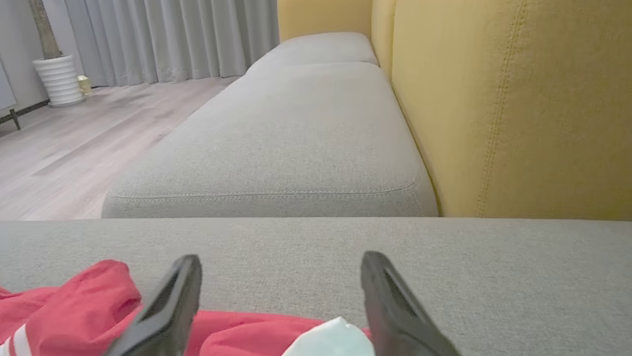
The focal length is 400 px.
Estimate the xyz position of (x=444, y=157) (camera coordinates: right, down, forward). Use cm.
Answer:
(19.8, -3.0, 64.8)

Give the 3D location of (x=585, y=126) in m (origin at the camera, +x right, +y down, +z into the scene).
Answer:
(0.300, -0.056, 0.480)

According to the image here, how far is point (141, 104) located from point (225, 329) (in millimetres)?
3190

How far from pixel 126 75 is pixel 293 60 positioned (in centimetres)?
288.2

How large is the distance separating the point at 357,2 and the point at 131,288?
272.8 cm

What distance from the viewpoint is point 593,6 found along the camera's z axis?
1.445 ft

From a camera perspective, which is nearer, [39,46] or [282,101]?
[282,101]

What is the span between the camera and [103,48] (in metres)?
3.842

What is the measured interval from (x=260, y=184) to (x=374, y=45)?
1.716 m

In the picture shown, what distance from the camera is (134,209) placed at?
2.040 ft

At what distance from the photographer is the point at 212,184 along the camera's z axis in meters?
0.629

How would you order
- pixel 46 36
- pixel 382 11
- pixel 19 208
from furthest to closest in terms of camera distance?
pixel 46 36 → pixel 382 11 → pixel 19 208

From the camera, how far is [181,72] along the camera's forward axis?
3.888 metres

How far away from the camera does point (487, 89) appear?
1.679ft

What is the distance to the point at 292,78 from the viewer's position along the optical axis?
4.169 feet

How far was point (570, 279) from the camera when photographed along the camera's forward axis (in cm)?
32.3

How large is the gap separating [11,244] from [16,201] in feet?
4.409

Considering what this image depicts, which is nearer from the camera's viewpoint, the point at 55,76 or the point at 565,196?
the point at 565,196

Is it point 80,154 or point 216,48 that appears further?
point 216,48

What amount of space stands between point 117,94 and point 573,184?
3671 millimetres

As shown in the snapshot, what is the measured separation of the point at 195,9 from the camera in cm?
367.2

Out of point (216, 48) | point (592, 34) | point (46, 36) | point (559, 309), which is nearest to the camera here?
point (559, 309)

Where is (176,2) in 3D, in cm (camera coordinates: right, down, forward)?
(-125.4, -157.0, 366.2)
